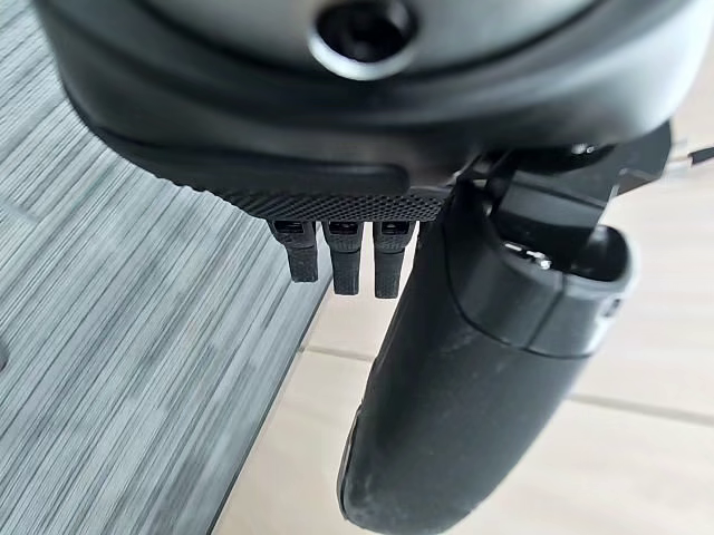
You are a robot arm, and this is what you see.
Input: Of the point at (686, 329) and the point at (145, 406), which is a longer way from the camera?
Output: point at (145, 406)
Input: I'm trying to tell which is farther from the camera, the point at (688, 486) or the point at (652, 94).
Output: point at (688, 486)
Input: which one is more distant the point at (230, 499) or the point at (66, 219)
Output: point at (230, 499)
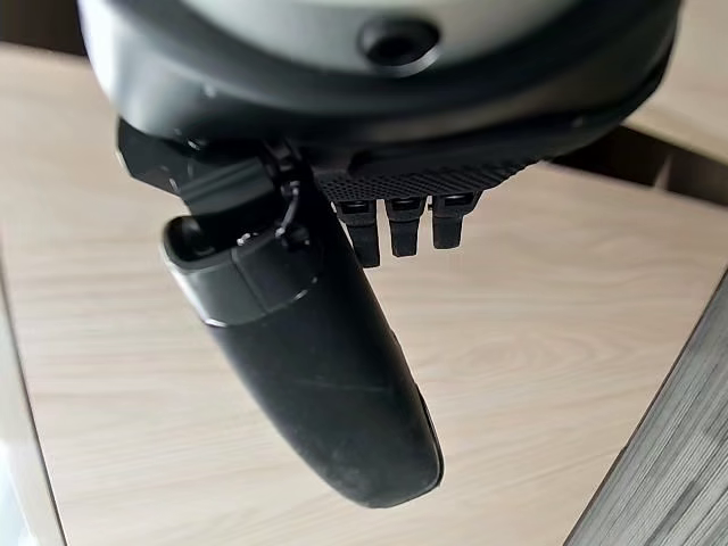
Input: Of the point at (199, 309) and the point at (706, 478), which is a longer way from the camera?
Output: point at (706, 478)
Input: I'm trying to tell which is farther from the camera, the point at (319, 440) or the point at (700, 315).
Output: point at (700, 315)
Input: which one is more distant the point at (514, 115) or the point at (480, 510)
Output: point at (480, 510)
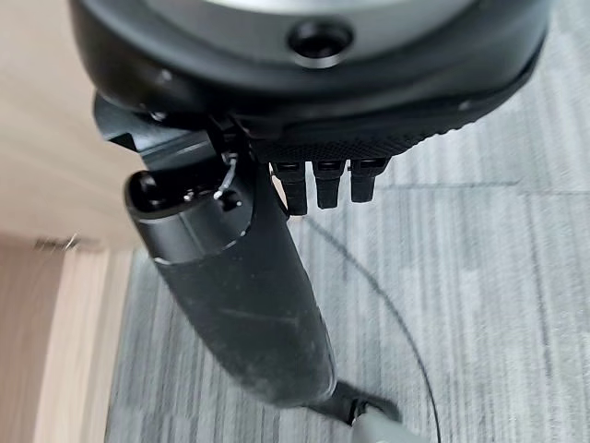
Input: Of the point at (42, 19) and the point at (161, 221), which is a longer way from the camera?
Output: point at (42, 19)
